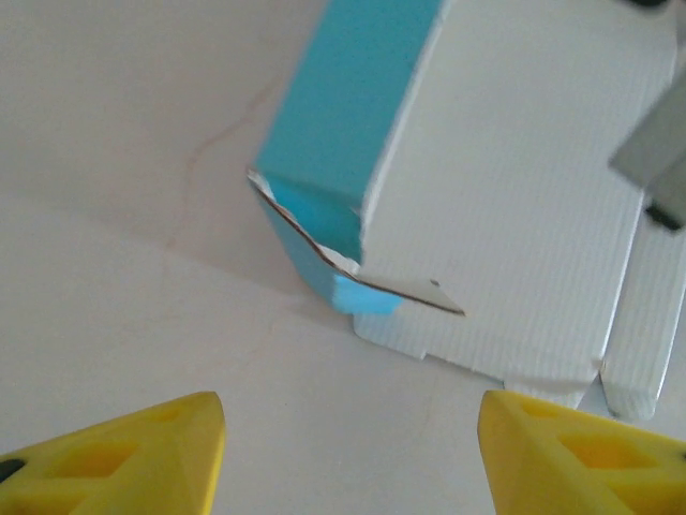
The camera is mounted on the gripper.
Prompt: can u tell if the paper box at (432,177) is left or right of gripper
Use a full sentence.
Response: Horizontally, the paper box at (432,177) is offset from the gripper to the right.

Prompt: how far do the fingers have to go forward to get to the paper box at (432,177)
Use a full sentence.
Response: Along the tool axis, the paper box at (432,177) sits beyond the tool tip by 0.154 meters.

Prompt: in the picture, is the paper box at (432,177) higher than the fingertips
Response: Yes.

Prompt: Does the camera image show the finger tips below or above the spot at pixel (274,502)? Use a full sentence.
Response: In the camera image, the finger tips are above the spot at pixel (274,502).

